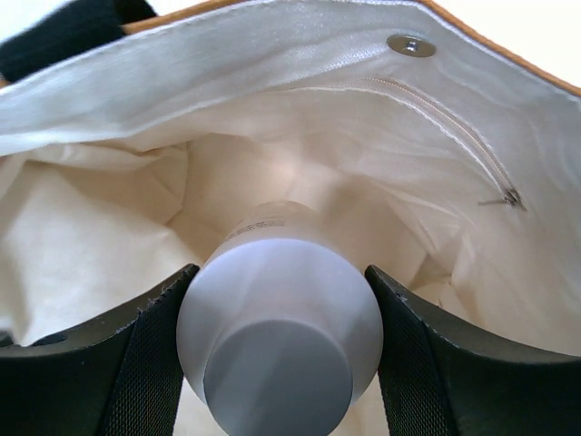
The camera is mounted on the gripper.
[request] Depth-wise, the canvas bag located at [91, 218] or the short cream cylinder located at [277, 345]: which comes first?
[reply] the short cream cylinder
[request] Distance of point [327, 197] from the lens?
[reply] 368 mm
[request] Distance of point [467, 393] from camera < 40 mm?
[reply] no
